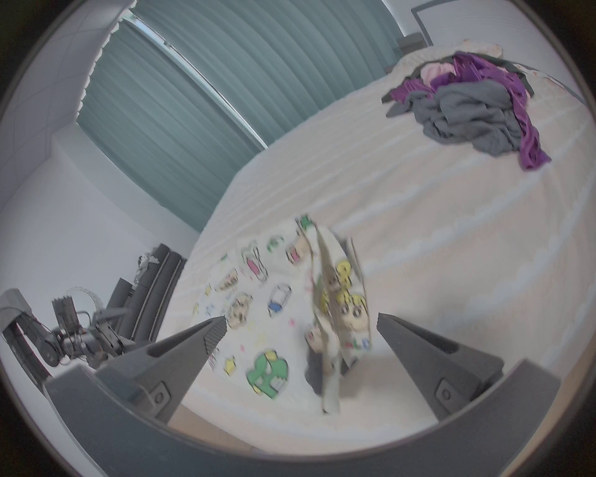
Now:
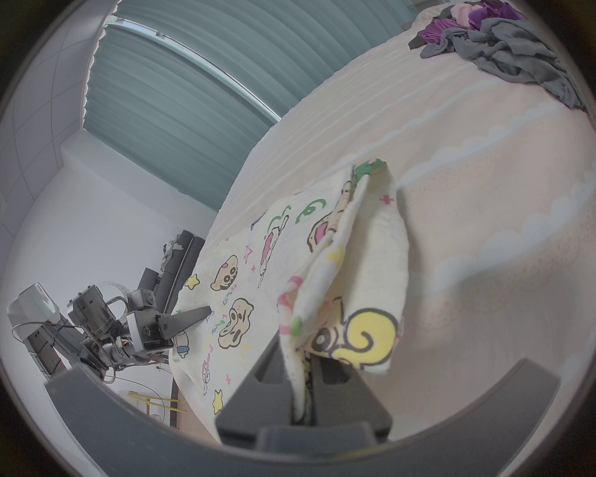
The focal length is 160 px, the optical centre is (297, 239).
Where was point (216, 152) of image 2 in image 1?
[201, 170]
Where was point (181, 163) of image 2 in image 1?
[166, 176]
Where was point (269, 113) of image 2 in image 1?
[256, 139]
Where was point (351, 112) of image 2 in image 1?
[326, 163]
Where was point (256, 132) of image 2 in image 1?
[244, 155]
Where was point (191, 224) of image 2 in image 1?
[168, 238]
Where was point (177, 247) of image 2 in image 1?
[153, 261]
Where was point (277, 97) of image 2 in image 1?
[265, 126]
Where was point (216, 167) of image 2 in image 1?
[200, 184]
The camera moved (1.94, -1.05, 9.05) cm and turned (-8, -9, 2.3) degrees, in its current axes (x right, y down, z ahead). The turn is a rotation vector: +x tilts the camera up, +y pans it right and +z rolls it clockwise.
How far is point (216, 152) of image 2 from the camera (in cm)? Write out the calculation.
Same point in image 1: (201, 170)
Lens distortion: too large to triangulate
Estimated depth: about 152.5 cm
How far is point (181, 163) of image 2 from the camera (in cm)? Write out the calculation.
Same point in image 1: (166, 176)
Lens distortion: too large to triangulate
Estimated depth: about 155.4 cm
